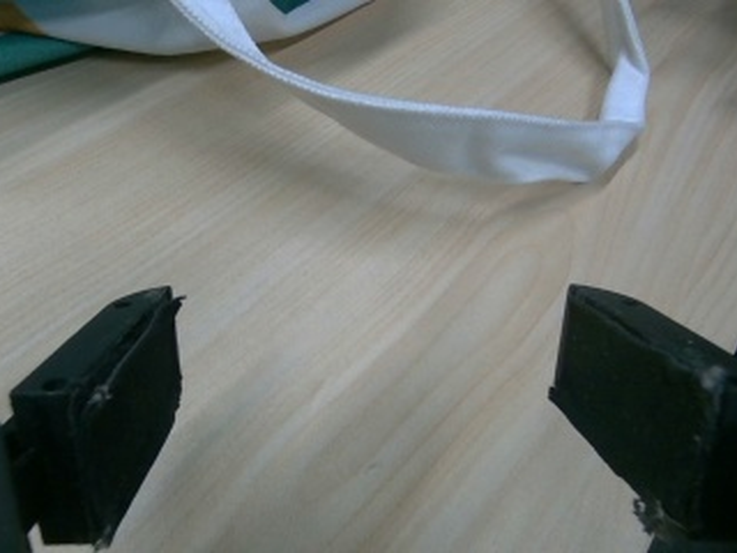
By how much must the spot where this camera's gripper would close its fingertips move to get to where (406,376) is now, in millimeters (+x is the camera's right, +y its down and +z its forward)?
(9, 19, 20)

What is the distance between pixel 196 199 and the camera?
150 millimetres

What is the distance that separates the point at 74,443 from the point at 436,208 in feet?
0.427

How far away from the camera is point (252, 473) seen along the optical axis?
0.113 metres

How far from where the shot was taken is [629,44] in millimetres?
224

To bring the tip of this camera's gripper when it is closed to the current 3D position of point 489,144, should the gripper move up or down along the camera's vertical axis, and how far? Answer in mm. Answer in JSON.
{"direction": "up", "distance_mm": 49}

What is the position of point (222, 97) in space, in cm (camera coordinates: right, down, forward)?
(-5.3, -6.4, 17.6)

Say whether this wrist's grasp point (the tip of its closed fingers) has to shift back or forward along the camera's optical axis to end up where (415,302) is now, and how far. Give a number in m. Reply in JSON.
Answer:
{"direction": "forward", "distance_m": 0.032}

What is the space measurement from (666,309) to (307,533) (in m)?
0.130

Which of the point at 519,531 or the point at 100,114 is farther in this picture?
the point at 100,114

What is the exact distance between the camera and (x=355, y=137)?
0.584 ft

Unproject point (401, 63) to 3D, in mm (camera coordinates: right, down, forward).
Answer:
(13, -88, 207)

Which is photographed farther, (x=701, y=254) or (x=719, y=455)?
(x=701, y=254)

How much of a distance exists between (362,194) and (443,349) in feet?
0.188

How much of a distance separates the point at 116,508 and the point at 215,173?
0.112 meters

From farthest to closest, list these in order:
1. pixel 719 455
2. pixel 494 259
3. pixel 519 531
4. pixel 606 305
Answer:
pixel 494 259
pixel 519 531
pixel 606 305
pixel 719 455

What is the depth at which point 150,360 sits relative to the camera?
7.9cm

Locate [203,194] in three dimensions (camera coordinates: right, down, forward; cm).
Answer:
(-5.1, -2.5, 15.1)

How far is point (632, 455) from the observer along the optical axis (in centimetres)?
7.9

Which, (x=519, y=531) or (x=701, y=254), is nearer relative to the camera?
(x=519, y=531)

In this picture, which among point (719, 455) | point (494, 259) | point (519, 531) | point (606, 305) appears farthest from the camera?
point (494, 259)

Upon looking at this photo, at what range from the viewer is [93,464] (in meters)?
0.062

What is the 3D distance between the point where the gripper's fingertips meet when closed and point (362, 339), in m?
0.025

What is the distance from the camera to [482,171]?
16.8 cm

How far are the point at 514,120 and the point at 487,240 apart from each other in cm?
3.7

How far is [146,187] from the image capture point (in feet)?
0.487

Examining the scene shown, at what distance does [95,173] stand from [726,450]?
0.530 ft
